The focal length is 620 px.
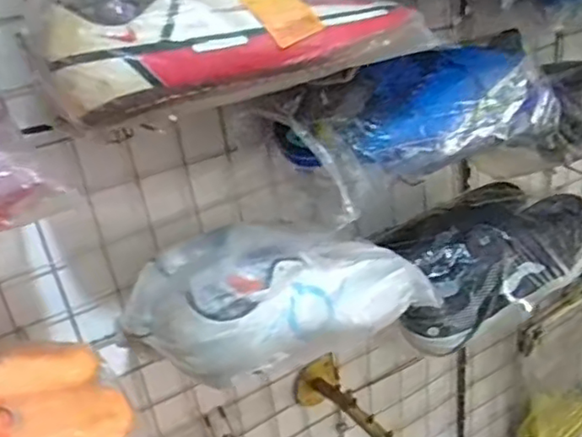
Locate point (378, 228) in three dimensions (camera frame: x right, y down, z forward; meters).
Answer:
(0.112, 0.014, 0.777)

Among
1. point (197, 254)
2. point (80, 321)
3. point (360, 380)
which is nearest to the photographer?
point (197, 254)

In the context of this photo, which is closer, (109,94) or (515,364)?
(109,94)

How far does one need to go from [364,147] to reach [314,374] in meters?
0.414

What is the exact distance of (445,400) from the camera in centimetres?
99.4

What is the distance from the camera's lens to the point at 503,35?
66.7 centimetres

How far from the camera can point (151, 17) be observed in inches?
16.80

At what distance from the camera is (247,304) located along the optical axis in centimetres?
50.4

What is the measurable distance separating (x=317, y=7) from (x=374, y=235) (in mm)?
374

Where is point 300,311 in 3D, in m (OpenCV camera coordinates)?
(0.009, 0.081, 0.524)

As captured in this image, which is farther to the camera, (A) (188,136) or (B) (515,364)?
(B) (515,364)

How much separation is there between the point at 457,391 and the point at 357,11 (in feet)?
2.411

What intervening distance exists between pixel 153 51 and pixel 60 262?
0.261 m

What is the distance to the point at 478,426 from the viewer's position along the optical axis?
41.87 inches

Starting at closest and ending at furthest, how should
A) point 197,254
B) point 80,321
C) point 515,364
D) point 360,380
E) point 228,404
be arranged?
point 197,254 < point 80,321 < point 228,404 < point 360,380 < point 515,364

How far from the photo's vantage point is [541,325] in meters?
0.989

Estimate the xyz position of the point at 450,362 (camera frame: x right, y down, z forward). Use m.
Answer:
(0.261, 0.235, 0.968)

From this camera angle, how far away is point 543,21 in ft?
2.259

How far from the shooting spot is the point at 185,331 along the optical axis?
49.7 cm

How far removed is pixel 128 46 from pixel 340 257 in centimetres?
25.9

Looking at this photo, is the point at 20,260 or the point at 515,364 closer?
the point at 20,260

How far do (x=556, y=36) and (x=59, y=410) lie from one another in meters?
0.798

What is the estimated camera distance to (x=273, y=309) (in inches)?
20.17
